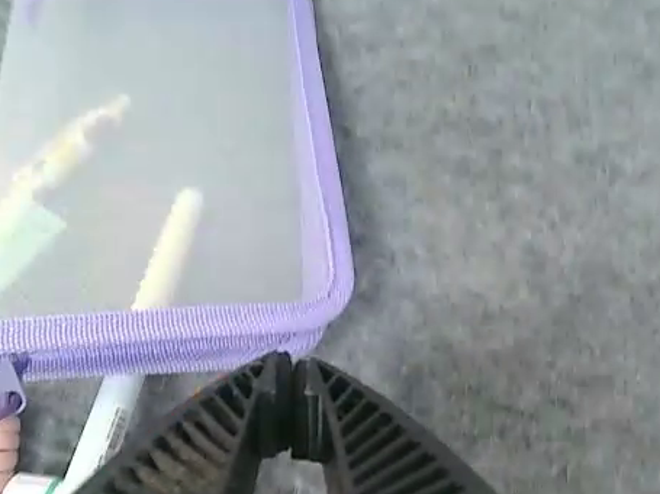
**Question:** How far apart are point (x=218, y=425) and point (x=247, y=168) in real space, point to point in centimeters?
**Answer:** Approximately 18.2cm

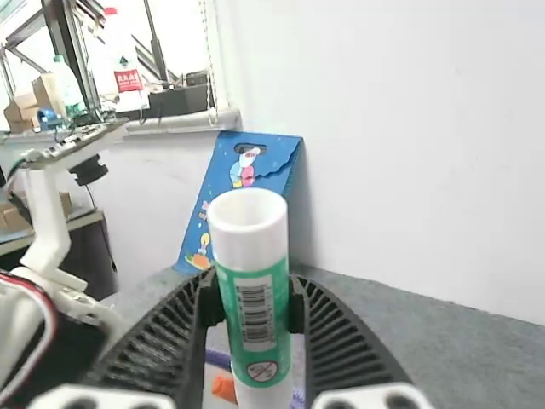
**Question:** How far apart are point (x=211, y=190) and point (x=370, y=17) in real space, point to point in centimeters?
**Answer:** Approximately 38.3cm

